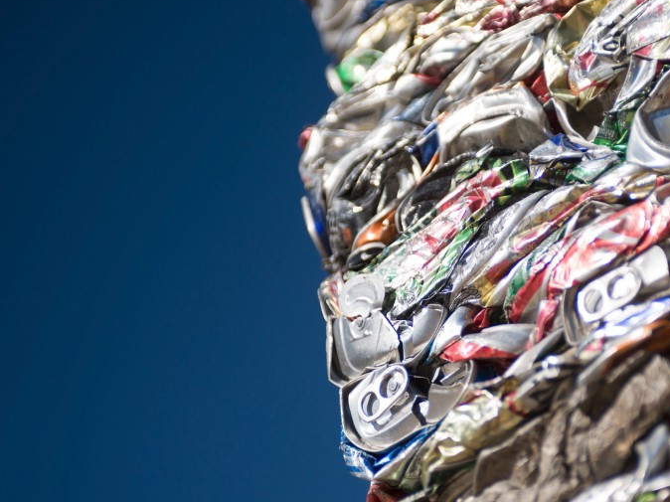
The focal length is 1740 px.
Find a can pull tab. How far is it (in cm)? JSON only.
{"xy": [623, 285], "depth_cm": 49.7}
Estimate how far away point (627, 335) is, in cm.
47.7
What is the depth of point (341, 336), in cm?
58.8
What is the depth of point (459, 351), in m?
0.538
